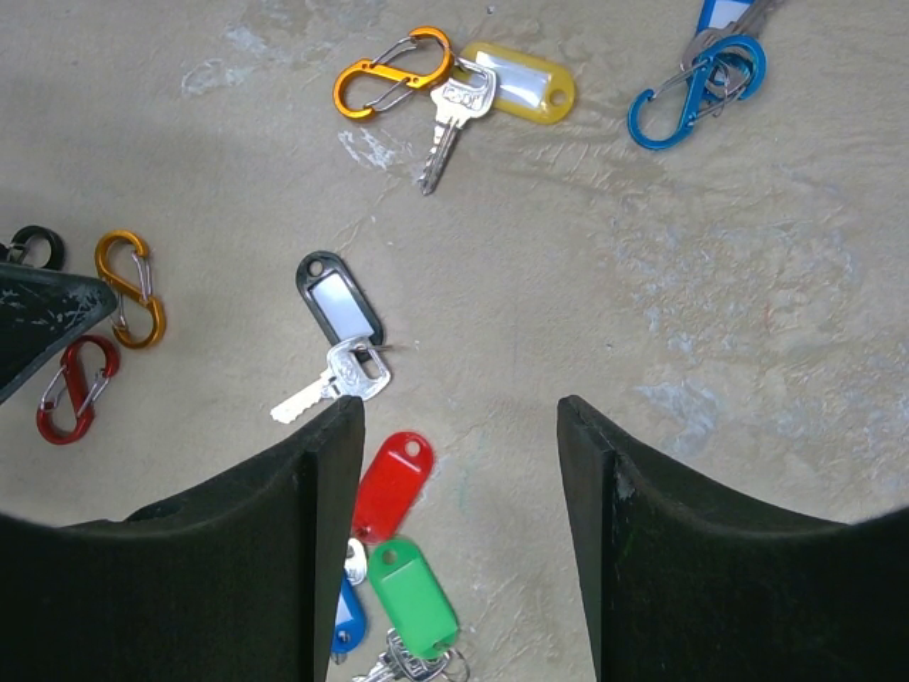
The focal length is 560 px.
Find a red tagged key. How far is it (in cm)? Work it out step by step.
Pixel: (392, 482)
Endpoints: (359, 539), (420, 435)
Span in pixels = sqrt((420 - 359)^2 + (539 - 435)^2) = 121 px
Real span: about 4.9 cm
Distance from the camera = focal length * real span / span in pixels = 560 * 4.9 / 121 = 22.7 cm
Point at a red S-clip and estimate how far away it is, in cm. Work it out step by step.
Pixel: (83, 397)
Endpoints: (50, 442), (103, 337)
Span in pixels = sqrt((103 - 50)^2 + (442 - 337)^2) = 118 px
Real span: about 5.3 cm
Distance from the camera = focal length * real span / span in pixels = 560 * 5.3 / 118 = 25.2 cm
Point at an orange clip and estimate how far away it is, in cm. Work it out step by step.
Pixel: (139, 294)
Endpoints: (116, 230), (144, 347)
Span in pixels = sqrt((144 - 116)^2 + (347 - 230)^2) = 120 px
Real span: about 5.1 cm
Distance from the camera = focal length * real span / span in pixels = 560 * 5.1 / 120 = 23.8 cm
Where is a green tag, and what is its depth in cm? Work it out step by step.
Pixel: (415, 603)
Endpoints: (383, 545), (442, 653)
Span in pixels = sqrt((442 - 383)^2 + (653 - 545)^2) = 123 px
Real span: about 4.8 cm
Distance from the camera = focal length * real span / span in pixels = 560 * 4.8 / 123 = 21.9 cm
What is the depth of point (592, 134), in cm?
21.4
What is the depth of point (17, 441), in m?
0.245
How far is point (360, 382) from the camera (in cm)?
22.3
